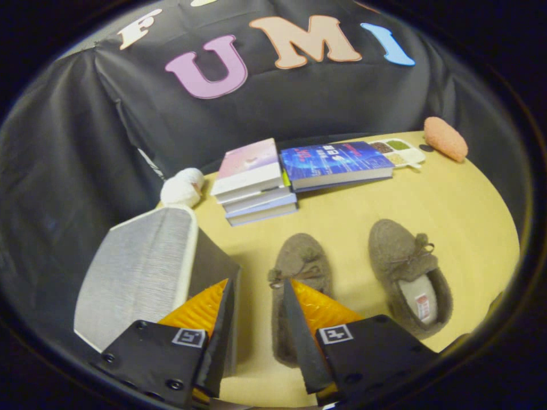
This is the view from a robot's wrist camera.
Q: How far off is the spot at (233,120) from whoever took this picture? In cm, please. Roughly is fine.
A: 67 cm
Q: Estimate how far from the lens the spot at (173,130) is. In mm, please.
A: 680 mm
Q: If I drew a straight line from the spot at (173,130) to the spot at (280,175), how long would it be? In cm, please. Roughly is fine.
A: 63 cm
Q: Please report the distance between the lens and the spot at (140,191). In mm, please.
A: 697 mm
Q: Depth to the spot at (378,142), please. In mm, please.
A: 543 mm
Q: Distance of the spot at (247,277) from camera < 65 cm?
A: yep
